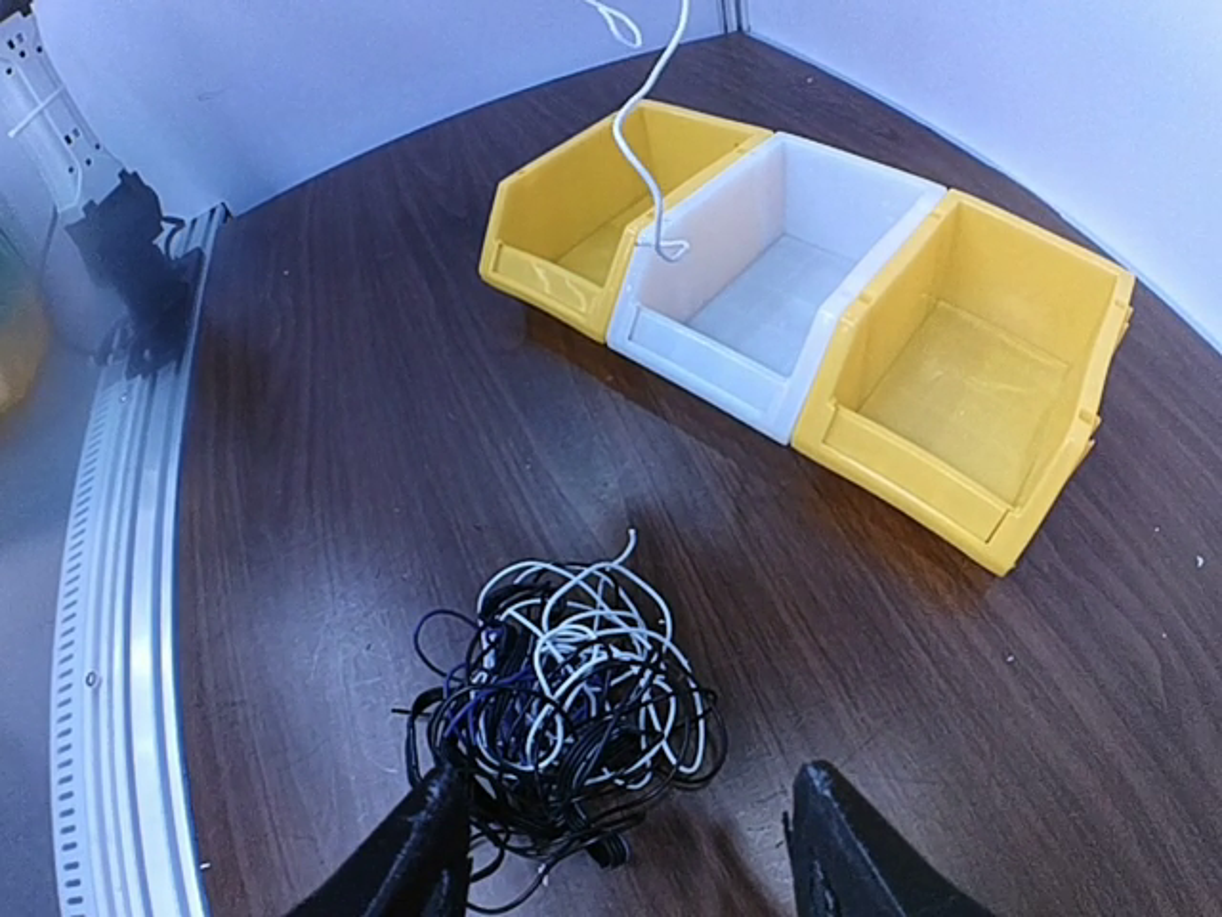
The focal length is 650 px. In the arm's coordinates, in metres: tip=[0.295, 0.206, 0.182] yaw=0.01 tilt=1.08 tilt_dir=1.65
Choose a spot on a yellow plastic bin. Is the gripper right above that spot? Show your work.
Yellow plastic bin: pixel (957, 392)
Going straight down, the gripper lands at: (688, 851)
Offset right in the picture ≈ 0.167 m
Offset up in the picture ≈ 0.216 m
Picture right, in the arm's axes = (cos(yaw), sin(yaw)) = (cos(0.01), sin(0.01)) = (1.000, 0.010)
Picture up, in the arm's axes = (-sin(yaw), cos(yaw)) = (-0.010, 1.000)
Move = offset right × picture right + offset up × picture up = 0.167 × (1.000, 0.010) + 0.216 × (-0.010, 1.000) = (0.165, 0.218) m
Goal = tip + move = (0.295, 0.206) + (0.165, 0.218) = (0.460, 0.424) m
Distance to move = √(0.165² + 0.218²) = 0.273 m
Lined up (within 0.02 m)? 0.273 ≥ 0.02, so no
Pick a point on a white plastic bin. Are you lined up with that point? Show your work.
White plastic bin: pixel (791, 230)
Going straight down, the gripper lands at: (688, 851)
Offset right in the picture ≈ 0.099 m
Offset up in the picture ≈ 0.370 m
Picture right, in the arm's axes = (cos(yaw), sin(yaw)) = (cos(0.01), sin(0.01)) = (1.000, 0.010)
Picture up, in the arm's axes = (-sin(yaw), cos(yaw)) = (-0.010, 1.000)
Move = offset right × picture right + offset up × picture up = 0.099 × (1.000, 0.010) + 0.370 × (-0.010, 1.000) = (0.095, 0.371) m
Goal = tip + move = (0.295, 0.206) + (0.095, 0.371) = (0.390, 0.577) m
Distance to move = √(0.095² + 0.371²) = 0.383 m
Lined up (within 0.02 m)? 0.383 ≥ 0.02, so no
